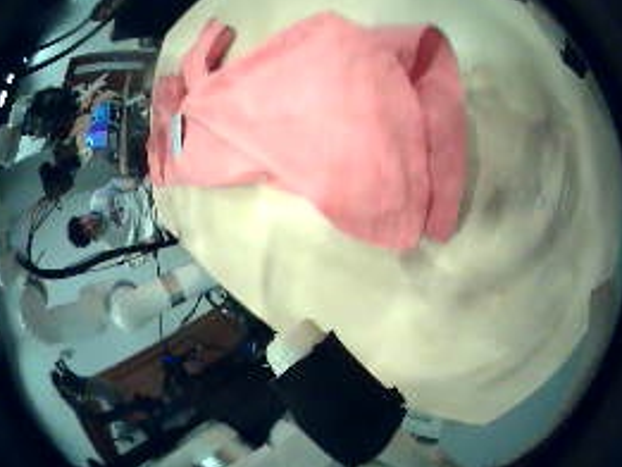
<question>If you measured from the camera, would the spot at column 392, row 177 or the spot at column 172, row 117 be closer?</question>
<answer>spot at column 392, row 177</answer>
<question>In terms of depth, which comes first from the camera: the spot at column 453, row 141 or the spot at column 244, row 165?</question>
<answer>spot at column 453, row 141</answer>
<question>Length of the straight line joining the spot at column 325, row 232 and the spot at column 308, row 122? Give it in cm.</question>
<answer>11.7</answer>
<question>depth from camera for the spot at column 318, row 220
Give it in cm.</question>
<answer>20.5</answer>
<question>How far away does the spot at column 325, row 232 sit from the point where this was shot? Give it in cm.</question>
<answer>20.5</answer>
